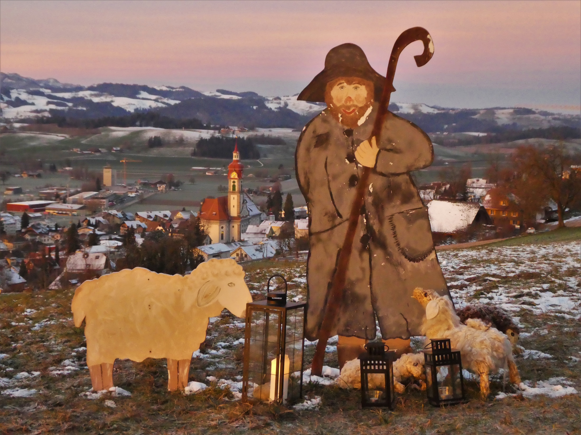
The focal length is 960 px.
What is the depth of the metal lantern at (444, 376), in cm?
440.0
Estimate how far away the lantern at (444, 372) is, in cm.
440.0
